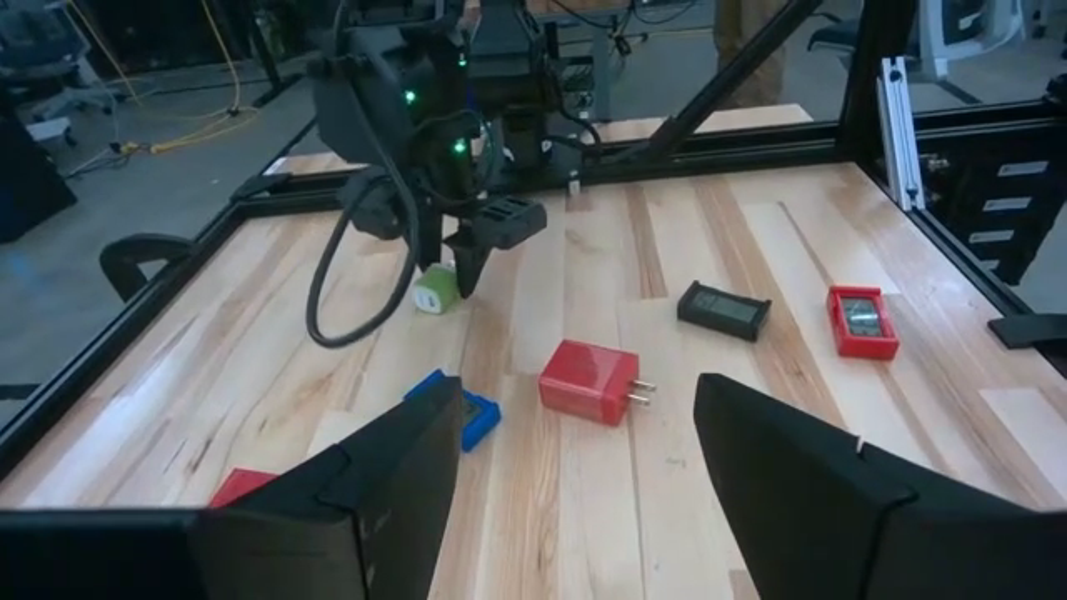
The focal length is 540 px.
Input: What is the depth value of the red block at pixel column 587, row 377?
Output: The red block at pixel column 587, row 377 sits about 365 mm away.
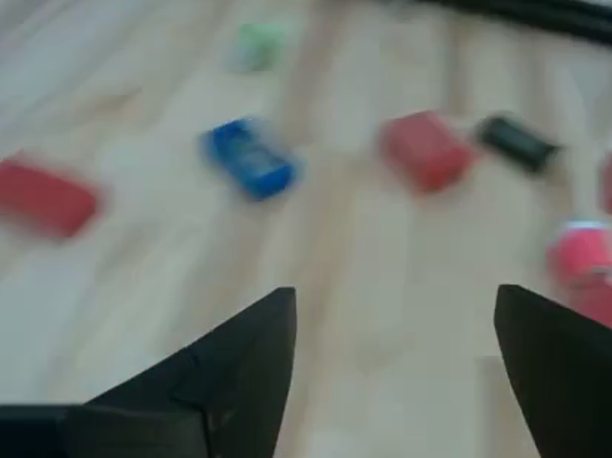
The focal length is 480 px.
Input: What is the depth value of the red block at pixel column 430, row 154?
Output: The red block at pixel column 430, row 154 sits about 348 mm away.
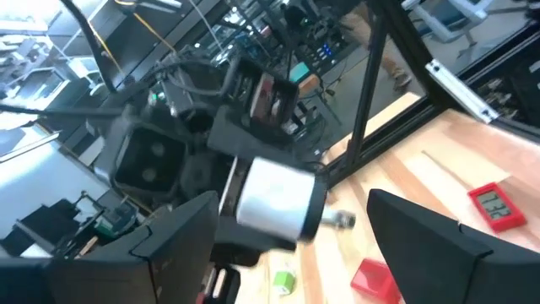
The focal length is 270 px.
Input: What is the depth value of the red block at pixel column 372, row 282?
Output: The red block at pixel column 372, row 282 sits about 358 mm away.
